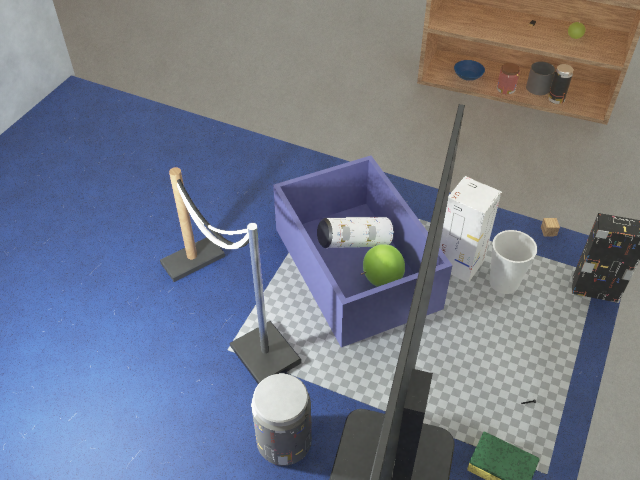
The camera is separated from the box seen at (608, 258) by 1.2 m.
The block seen at (550, 227) is at a depth of 1.4 m.
From the viewpoint of this photo, pixel (436, 143) is 2.6 m away.
For pixel (431, 473) versus pixel (337, 259), closer to the camera is pixel (431, 473).
The distance from the block seen at (550, 227) to the sponge seen at (501, 460) is 0.5 m.
Looking at pixel (291, 429) and pixel (350, 334), the camera sits closer to pixel (291, 429).
Of the two, pixel (260, 391) and pixel (371, 325), the farther is pixel (371, 325).
Pixel (337, 259) and the box seen at (608, 258) are 0.5 m apart.
